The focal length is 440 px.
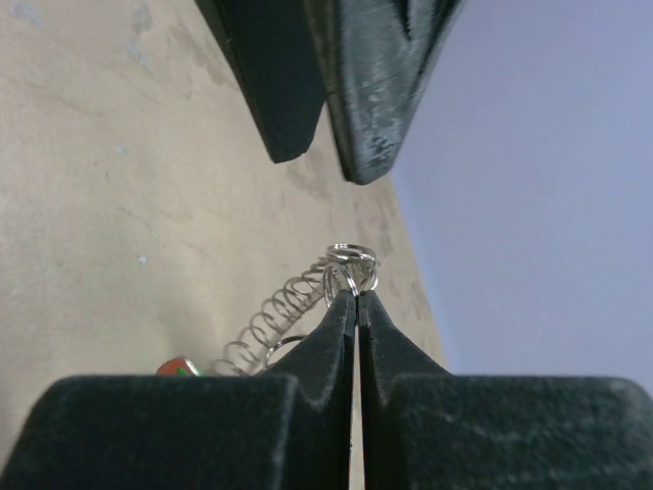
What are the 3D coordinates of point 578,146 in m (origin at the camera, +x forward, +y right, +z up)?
(0.603, 0.358, 0.140)

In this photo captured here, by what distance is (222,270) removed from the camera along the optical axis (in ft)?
1.042

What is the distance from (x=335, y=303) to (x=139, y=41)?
0.295 metres

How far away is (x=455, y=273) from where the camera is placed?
676 millimetres

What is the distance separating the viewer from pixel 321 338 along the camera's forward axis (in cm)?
9.9

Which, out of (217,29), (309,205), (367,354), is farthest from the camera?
(309,205)

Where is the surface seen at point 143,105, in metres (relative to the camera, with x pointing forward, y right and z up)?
(0.311, -0.123, 0.094)

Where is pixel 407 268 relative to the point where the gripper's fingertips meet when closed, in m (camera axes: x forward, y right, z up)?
(0.476, 0.106, -0.017)

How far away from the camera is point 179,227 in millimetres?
300

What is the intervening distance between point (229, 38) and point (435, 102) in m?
0.665

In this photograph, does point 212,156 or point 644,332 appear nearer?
point 212,156

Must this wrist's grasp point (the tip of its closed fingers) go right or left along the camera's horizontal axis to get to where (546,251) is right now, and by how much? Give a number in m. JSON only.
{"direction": "right", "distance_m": 0.304}

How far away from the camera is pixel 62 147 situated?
9.88 inches

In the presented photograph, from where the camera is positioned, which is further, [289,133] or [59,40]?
[59,40]

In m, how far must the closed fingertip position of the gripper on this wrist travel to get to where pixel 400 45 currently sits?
0.079

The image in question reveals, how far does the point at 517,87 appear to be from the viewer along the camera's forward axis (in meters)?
0.658

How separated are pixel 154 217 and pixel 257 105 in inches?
7.03

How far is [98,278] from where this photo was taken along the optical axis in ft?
0.788

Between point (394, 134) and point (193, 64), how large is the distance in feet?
1.040

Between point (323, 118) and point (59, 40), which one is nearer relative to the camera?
point (59, 40)

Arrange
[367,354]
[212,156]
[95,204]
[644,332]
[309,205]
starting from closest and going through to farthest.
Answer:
1. [367,354]
2. [95,204]
3. [212,156]
4. [309,205]
5. [644,332]

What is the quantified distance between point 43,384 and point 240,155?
0.770 feet

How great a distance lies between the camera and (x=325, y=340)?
9.7 cm

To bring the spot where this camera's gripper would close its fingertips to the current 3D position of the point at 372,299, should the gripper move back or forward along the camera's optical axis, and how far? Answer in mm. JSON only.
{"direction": "back", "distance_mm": 18}

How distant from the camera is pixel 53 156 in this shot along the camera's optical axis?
0.245 metres

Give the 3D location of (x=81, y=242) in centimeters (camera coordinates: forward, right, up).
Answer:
(24.0, -12.7, 0.1)

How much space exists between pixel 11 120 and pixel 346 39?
0.705ft
